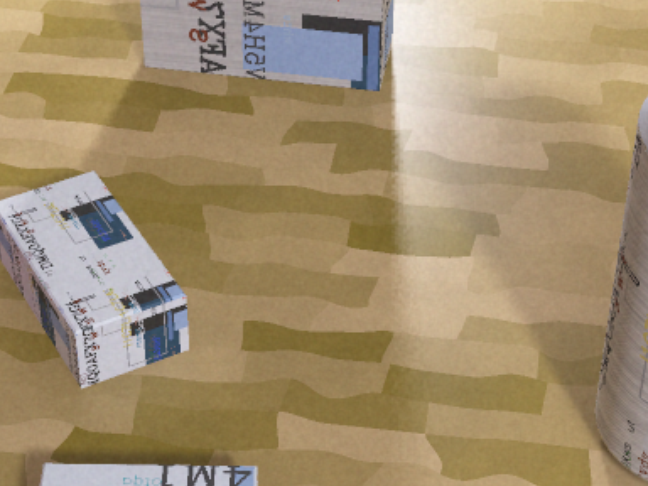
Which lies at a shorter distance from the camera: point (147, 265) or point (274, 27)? point (147, 265)
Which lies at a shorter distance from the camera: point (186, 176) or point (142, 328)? point (142, 328)
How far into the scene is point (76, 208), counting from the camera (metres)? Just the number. 0.609
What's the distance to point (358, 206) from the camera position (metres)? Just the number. 0.652
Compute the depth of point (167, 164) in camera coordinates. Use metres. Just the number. 0.671
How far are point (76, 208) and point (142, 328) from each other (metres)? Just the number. 0.059
